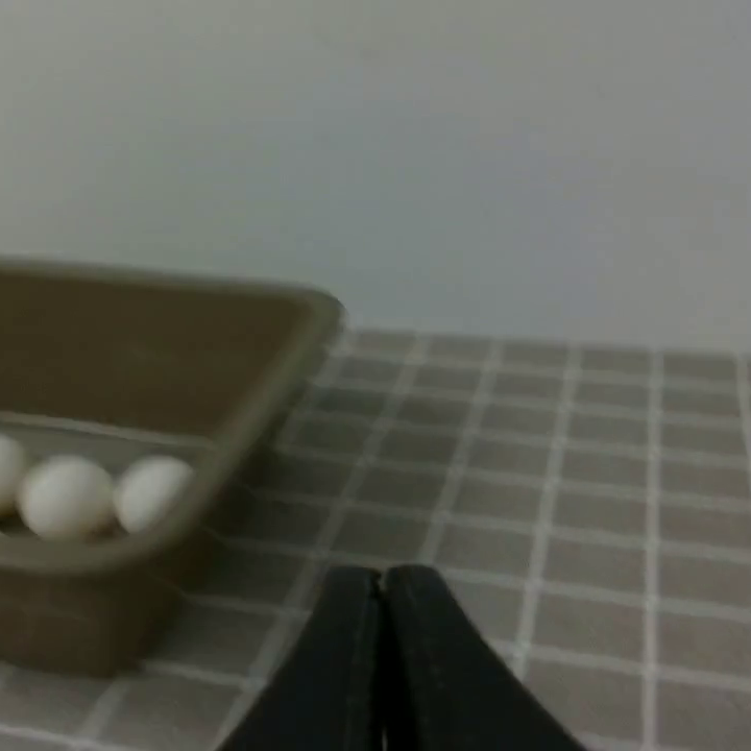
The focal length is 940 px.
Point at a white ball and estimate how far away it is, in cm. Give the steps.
Pixel: (67, 509)
Endpoints: (19, 498), (113, 498)
Apparent size = 113 − 19 = 94 px
Physical size ≈ 4.1 cm
Distance = focal length × physical size ÷ apparent size = 940 × 4.1 ÷ 94 = 41.0 cm
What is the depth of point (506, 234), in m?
0.56
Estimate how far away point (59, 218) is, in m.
0.64
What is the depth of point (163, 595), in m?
0.37
